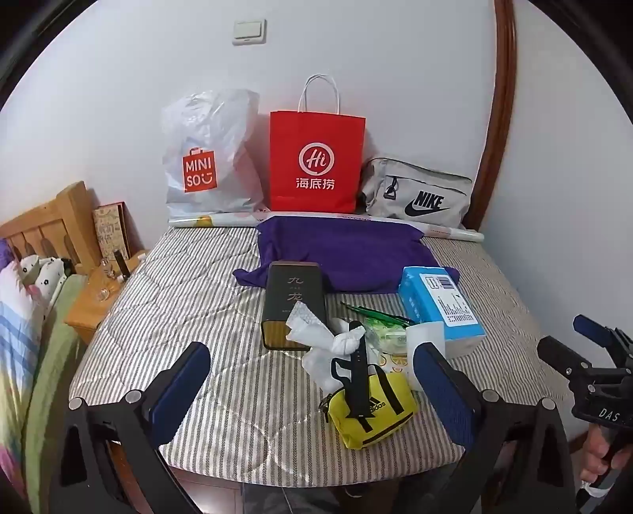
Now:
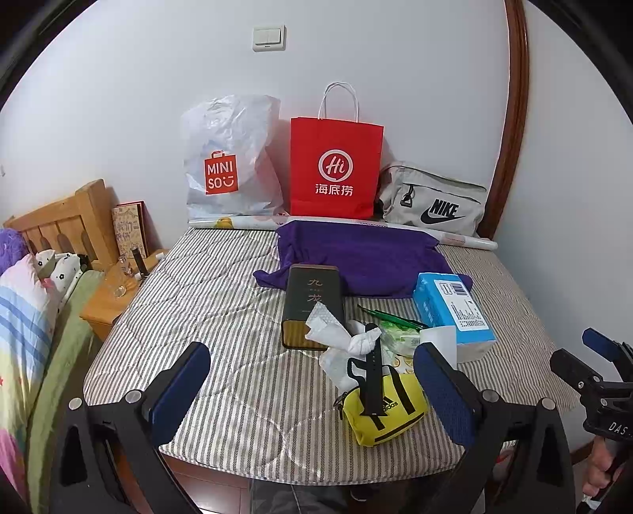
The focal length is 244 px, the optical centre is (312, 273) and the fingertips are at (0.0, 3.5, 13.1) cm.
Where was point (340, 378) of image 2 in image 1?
[325, 379]
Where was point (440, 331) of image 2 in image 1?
[428, 328]
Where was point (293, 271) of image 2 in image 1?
[273, 269]
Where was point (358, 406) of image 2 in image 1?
[344, 408]
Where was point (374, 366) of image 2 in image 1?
[359, 365]
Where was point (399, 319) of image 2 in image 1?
[384, 315]
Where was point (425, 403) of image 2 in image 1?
[414, 402]
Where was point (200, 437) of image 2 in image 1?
[185, 444]
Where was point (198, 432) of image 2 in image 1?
[183, 439]
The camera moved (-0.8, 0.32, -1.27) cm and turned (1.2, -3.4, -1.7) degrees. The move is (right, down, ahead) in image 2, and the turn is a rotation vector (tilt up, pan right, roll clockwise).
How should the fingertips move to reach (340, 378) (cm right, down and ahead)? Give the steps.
In image 1: (325, 379)
Lens distortion: small
Corrected for the turn = (325, 379) rotated by (-1.2, 3.4, 1.7) degrees = (336, 386)
Shift in y = 386 - 378 = 8 px, too small to triangulate
Estimated depth: about 27.1 cm
Right of the camera: about 3.4 cm
Down from the camera: about 12.5 cm
Offset = (right, down, depth) - fingertips = (3.4, 12.5, 27.1) - (0.0, 3.5, 13.1) = (3.4, 9.0, 14.0) cm
Would the fingertips close on that exact spot? no
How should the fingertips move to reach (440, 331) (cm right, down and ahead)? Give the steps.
In image 1: (428, 328)
Lens distortion: too large to triangulate
Estimated depth: about 27.2 cm
Right of the camera: about 16.2 cm
Down from the camera: about 7.4 cm
Offset = (right, down, depth) - fingertips = (16.2, 7.4, 27.2) - (0.0, 3.5, 13.1) = (16.2, 3.9, 14.1) cm
Would the fingertips close on that exact spot? no
